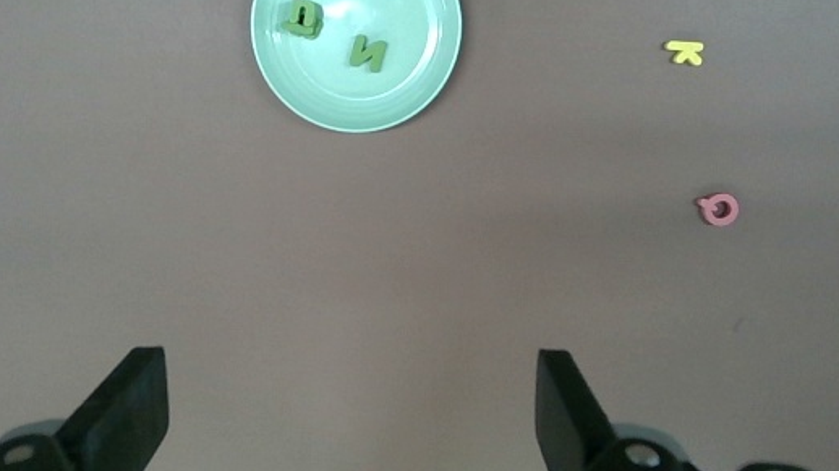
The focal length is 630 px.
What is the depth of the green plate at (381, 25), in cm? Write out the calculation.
Actual size ≈ 19.8 cm
Edges: (251, 25), (460, 25)
Size in the image = 460 − 251 = 209 px
Distance = focal length × actual size ÷ size in the image = 630 × 19.8 ÷ 209 = 59.7 cm
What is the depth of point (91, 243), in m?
0.663
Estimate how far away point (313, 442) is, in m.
0.684
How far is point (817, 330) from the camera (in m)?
0.635
